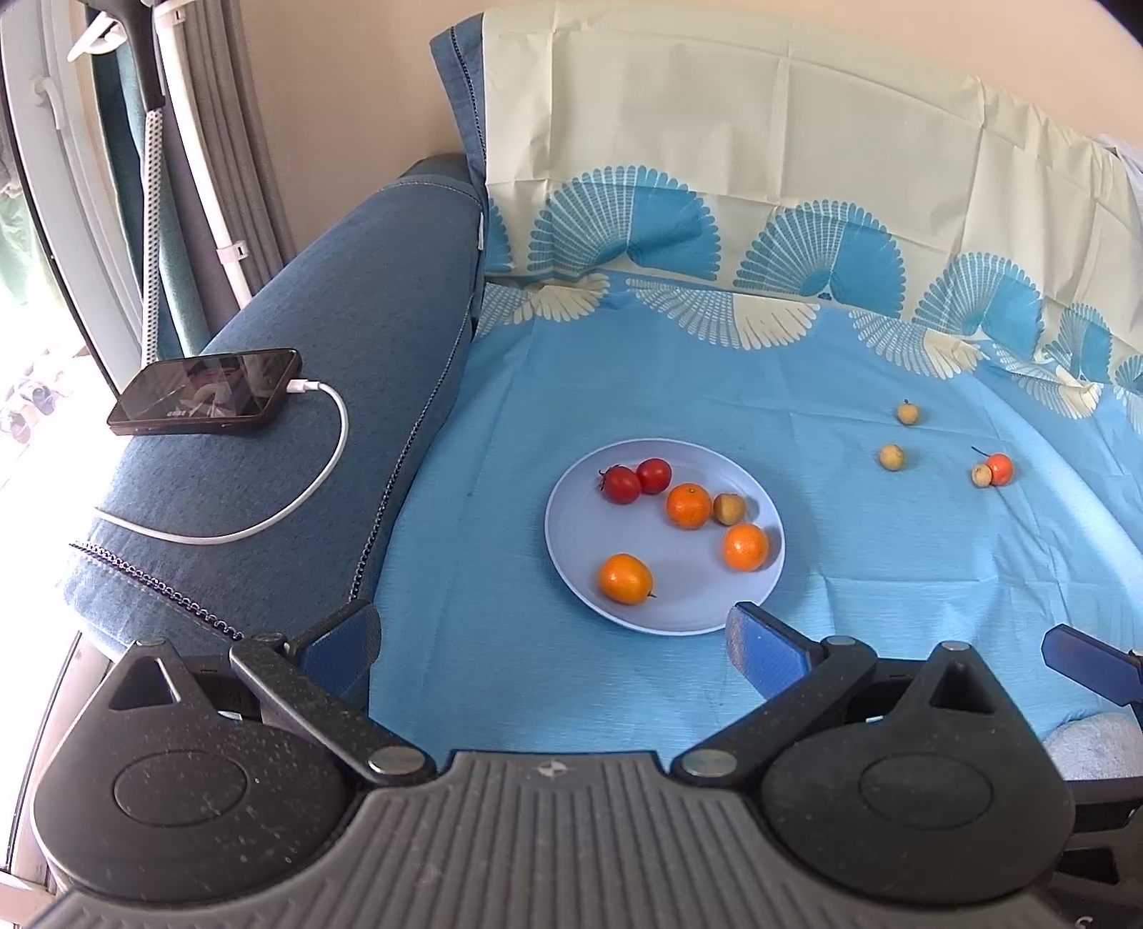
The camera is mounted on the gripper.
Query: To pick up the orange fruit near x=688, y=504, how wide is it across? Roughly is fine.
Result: Around 4cm across.
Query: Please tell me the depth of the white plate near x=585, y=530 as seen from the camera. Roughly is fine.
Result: Around 44cm.
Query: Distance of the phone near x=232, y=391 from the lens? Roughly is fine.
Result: Somewhere near 31cm.
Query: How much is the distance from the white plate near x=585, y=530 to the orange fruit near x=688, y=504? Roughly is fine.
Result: Somewhere around 9cm.
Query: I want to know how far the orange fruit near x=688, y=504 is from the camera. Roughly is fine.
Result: About 43cm from the camera.
